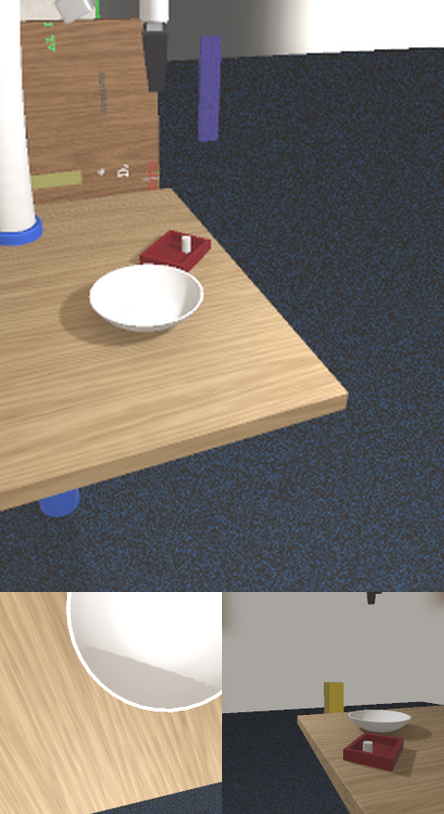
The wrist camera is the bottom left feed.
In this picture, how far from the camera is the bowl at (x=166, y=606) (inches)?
It's roughly 14.4 inches from the lens.
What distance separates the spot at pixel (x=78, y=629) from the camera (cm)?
I'd say 35.9 centimetres.
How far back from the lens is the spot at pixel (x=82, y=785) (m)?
About 0.443 metres from the camera.
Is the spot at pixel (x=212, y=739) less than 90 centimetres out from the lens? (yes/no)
Yes
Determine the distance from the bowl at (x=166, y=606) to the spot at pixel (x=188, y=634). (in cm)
It's about 2.9 centimetres.
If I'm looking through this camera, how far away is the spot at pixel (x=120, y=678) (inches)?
It's roughly 14.8 inches from the lens.
